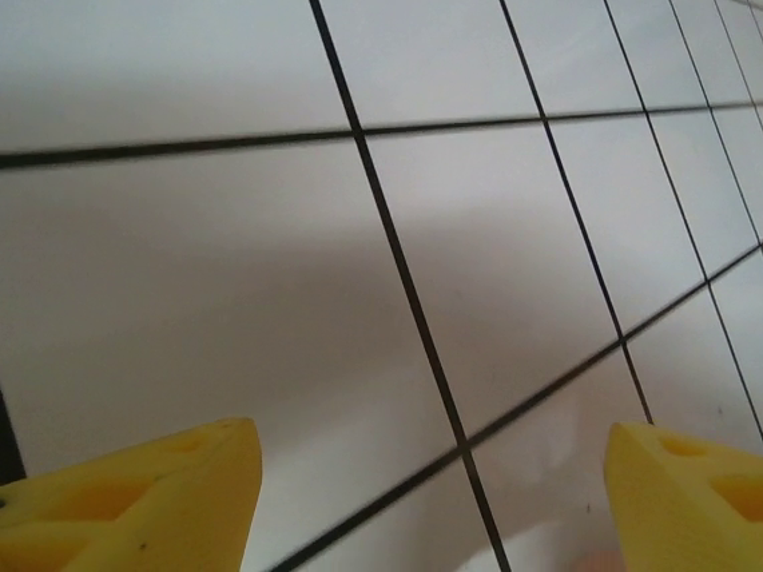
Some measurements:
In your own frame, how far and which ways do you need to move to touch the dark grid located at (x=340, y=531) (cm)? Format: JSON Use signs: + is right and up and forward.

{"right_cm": -2.2, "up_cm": -4.5, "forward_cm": 1.6}

